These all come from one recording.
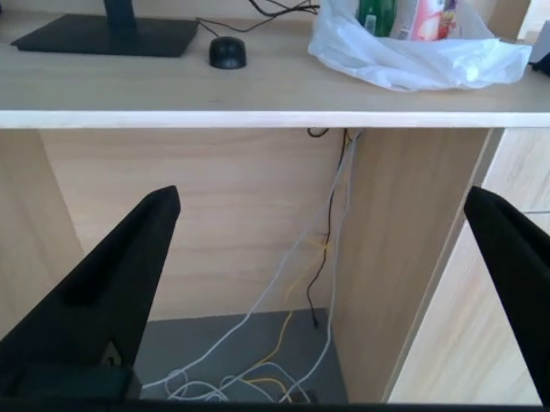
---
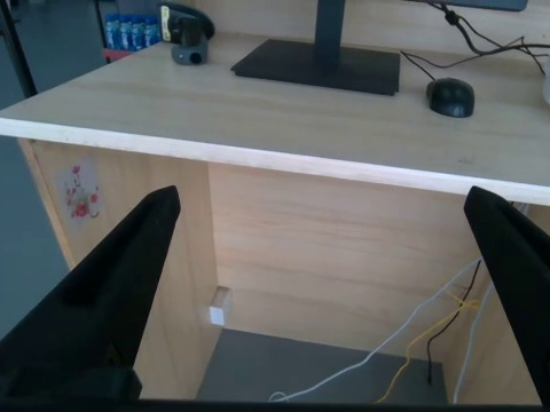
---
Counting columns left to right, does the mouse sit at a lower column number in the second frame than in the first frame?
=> no
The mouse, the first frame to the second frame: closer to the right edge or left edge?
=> right edge
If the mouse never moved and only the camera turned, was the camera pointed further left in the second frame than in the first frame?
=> yes
